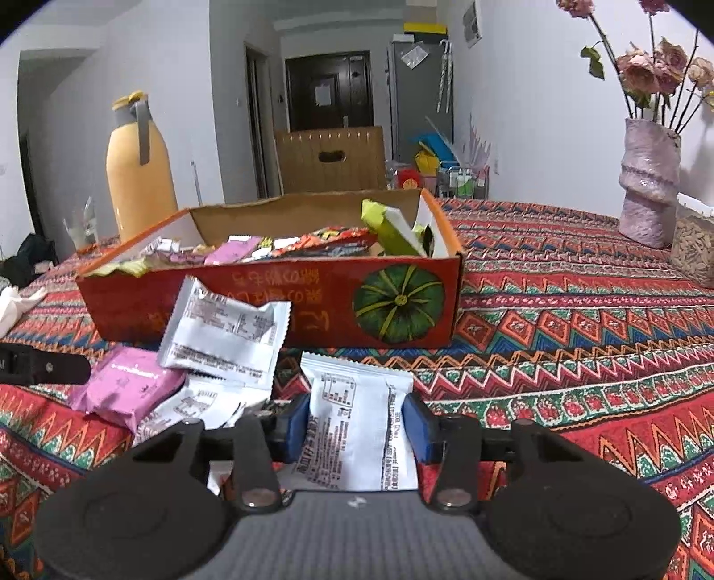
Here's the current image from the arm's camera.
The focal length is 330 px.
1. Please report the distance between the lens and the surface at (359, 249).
Roughly 22.7 cm.
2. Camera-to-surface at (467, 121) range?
Roughly 206.4 cm.
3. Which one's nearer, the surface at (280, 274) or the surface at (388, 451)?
The surface at (388, 451).
